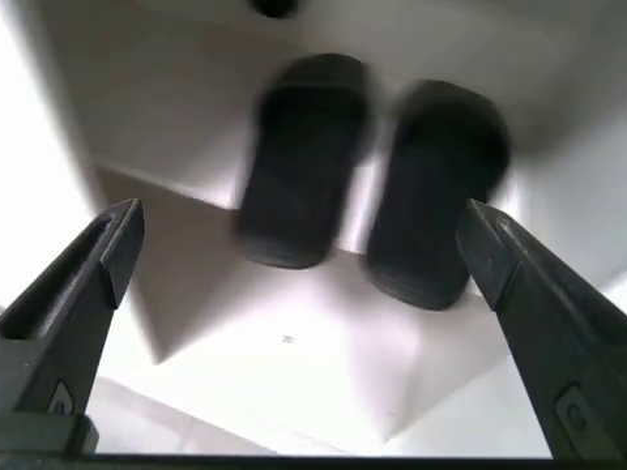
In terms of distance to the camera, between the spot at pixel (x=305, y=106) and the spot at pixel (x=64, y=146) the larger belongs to the spot at pixel (x=305, y=106).
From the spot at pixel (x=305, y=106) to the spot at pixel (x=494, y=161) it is 6.1 in.
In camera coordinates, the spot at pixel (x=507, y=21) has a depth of 14.4 in.
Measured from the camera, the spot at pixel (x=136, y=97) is 15.3 in away.
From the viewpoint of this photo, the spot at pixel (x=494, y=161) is 13.3 in away.
